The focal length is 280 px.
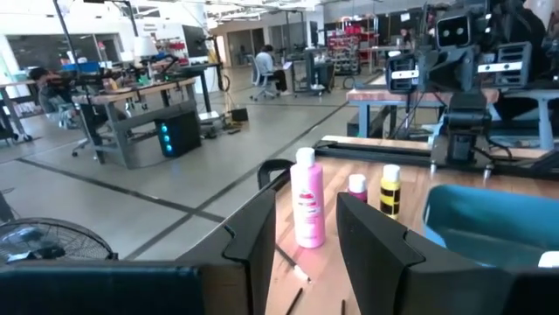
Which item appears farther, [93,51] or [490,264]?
[93,51]

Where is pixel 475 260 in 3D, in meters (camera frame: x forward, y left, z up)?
(0.400, -0.278, -0.143)

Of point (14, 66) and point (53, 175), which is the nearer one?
point (53, 175)

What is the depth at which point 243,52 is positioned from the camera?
561.6 centimetres

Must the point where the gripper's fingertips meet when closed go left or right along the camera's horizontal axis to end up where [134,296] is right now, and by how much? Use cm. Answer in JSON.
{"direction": "left", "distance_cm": 2.8}

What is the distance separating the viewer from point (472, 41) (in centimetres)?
39.9

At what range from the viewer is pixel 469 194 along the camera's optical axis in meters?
0.436

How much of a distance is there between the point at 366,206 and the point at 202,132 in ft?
13.783

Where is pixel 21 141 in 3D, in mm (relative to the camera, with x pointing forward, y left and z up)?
(4768, 4433, 317)

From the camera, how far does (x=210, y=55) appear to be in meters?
4.162

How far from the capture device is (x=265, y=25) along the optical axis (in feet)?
17.784

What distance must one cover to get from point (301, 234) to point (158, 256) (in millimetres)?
1620

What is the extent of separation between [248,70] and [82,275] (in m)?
6.218

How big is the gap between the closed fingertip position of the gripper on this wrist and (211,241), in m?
0.050

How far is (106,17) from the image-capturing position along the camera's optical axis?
4.524 meters

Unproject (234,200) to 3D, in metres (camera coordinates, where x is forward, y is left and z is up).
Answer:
(2.368, 0.391, -0.341)

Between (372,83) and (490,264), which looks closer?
(490,264)

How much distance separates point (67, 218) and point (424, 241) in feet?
9.554

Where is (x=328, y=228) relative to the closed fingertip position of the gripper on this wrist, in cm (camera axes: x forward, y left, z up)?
(39.9, -7.5, -10.5)

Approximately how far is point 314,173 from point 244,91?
5.786 meters

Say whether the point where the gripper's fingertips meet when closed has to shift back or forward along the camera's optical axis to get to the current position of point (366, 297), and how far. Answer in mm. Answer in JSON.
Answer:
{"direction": "back", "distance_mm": 31}

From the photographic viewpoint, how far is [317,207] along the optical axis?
0.438 meters

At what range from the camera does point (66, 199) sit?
265.9cm

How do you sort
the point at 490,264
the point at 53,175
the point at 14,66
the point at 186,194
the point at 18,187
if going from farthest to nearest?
the point at 14,66 → the point at 53,175 → the point at 18,187 → the point at 186,194 → the point at 490,264

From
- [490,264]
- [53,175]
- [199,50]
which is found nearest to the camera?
[490,264]

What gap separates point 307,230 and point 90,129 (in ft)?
12.046

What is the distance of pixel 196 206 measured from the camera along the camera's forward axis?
2.319m
